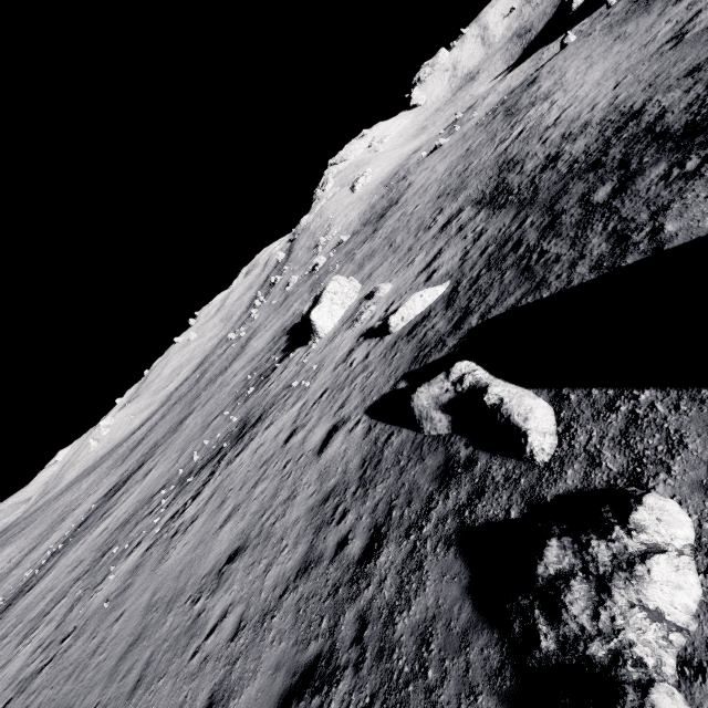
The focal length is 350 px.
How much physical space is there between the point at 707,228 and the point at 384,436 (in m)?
8.19

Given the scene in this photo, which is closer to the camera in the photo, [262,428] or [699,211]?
[699,211]

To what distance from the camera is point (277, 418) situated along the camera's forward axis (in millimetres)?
17703

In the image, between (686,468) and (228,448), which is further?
(228,448)

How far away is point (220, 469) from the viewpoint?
1789 centimetres

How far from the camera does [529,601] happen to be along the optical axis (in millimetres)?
4277

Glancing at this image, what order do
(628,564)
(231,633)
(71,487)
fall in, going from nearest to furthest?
(628,564)
(231,633)
(71,487)

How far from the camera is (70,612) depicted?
17203mm

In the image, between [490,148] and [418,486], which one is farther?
[490,148]

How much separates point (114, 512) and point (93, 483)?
28871 mm

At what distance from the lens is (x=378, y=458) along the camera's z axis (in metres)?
9.34

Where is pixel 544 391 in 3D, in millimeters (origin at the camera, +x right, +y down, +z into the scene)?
(3641, 707, 6754)

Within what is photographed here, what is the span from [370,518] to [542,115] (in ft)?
104

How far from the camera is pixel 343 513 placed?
8688mm

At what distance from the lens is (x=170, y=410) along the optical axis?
54.0 metres

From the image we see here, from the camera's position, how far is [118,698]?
955 cm

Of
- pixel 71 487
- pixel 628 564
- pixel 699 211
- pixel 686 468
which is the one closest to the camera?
pixel 628 564

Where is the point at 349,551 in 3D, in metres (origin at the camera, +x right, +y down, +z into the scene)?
(-0.11, 4.21, 7.55)

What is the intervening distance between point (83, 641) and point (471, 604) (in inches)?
668

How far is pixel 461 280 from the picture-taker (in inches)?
563

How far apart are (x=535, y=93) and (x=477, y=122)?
62.9 feet

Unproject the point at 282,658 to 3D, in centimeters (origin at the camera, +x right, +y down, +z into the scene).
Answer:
(-135, 576, 669)

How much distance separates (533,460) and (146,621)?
13.4 meters
